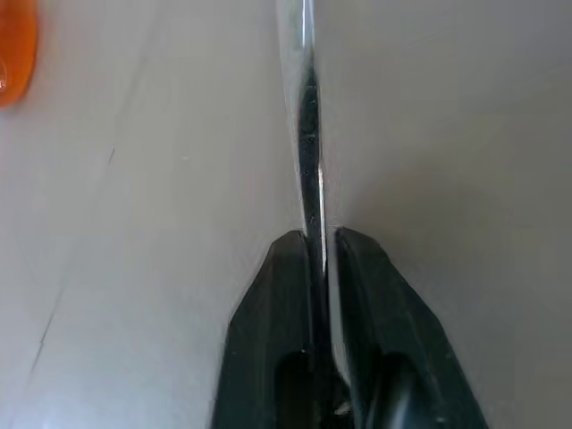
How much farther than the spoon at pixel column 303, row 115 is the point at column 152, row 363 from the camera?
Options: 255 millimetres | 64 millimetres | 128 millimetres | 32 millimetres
32 millimetres
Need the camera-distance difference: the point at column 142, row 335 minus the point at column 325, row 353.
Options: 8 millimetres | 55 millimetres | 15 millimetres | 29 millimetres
55 millimetres
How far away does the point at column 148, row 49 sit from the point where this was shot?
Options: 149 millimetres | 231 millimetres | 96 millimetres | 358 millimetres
149 millimetres
